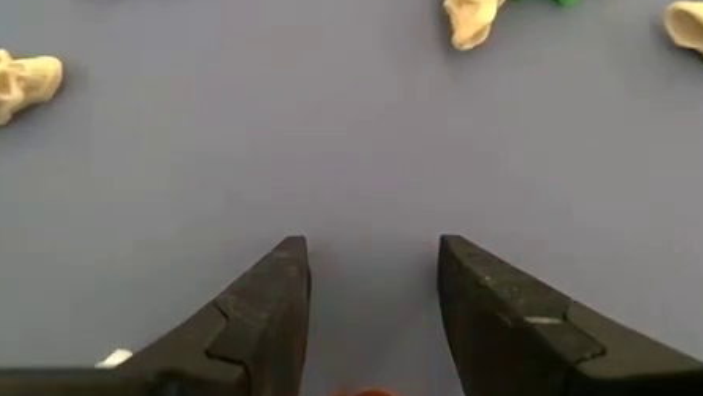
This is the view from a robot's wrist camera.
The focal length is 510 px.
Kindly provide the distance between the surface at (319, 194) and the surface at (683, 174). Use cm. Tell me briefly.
roughly 8.5 cm

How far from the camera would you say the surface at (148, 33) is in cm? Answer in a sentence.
It's roughly 11.5 cm from the lens.

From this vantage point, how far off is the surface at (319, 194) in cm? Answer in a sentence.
It's roughly 11.3 cm from the lens.

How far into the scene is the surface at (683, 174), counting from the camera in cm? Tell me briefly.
Estimated at 12.3 cm.

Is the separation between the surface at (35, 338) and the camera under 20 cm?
Yes.

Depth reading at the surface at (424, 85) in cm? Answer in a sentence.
The camera is 12.0 cm from the surface at (424, 85).

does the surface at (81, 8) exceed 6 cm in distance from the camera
Yes.

